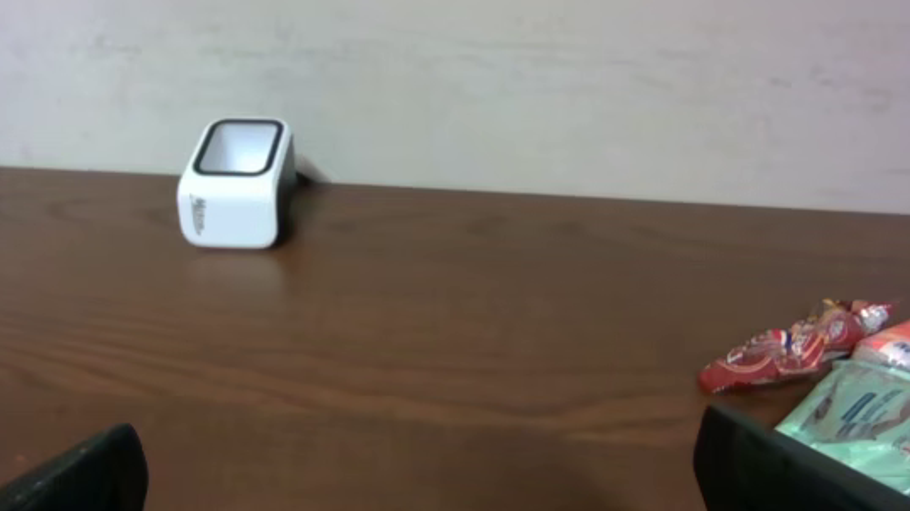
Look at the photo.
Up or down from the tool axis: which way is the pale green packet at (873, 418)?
Down
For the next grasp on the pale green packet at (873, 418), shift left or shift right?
right
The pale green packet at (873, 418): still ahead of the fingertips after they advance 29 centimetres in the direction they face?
No
